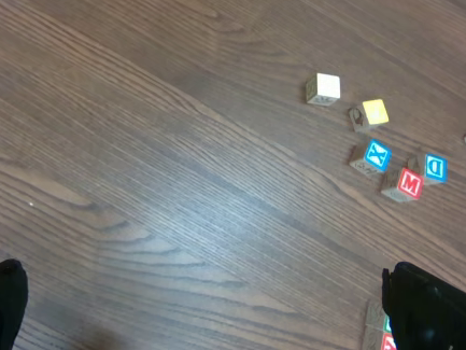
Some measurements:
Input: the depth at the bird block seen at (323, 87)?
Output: 16.6 inches
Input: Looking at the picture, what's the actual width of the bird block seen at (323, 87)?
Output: 1.6 inches
